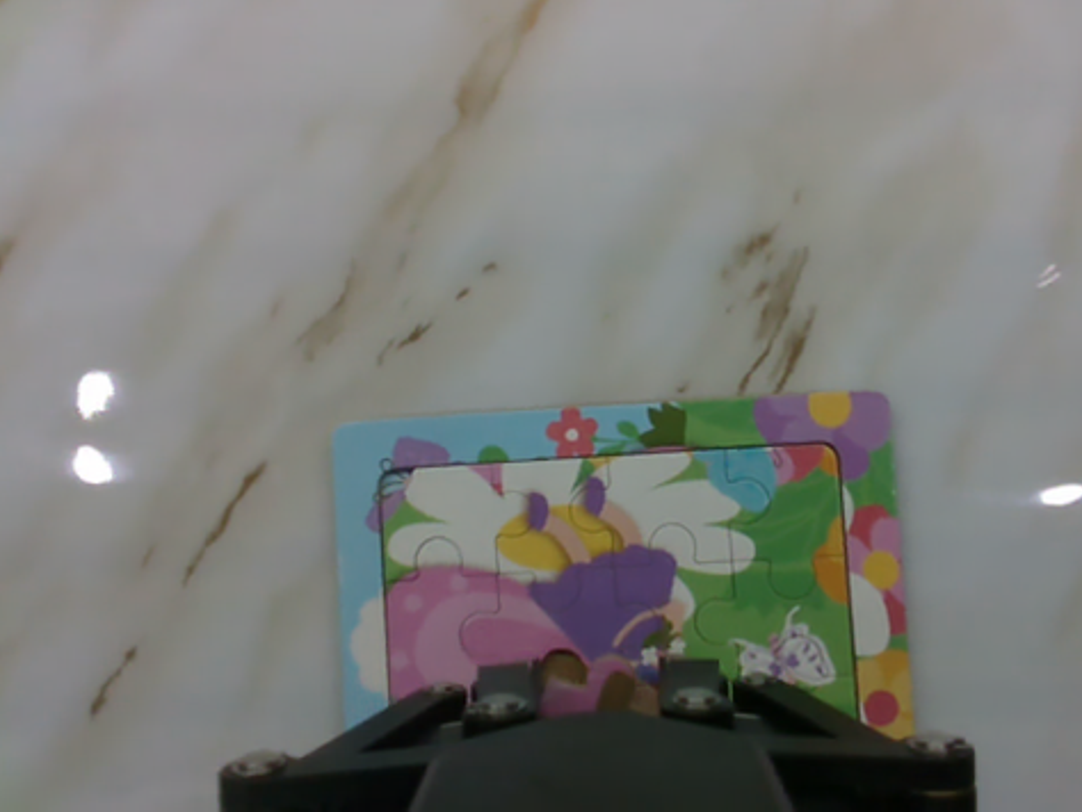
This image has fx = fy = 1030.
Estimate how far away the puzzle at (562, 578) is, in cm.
27.1
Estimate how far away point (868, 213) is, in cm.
27.7
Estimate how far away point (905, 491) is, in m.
0.274
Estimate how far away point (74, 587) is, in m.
0.280
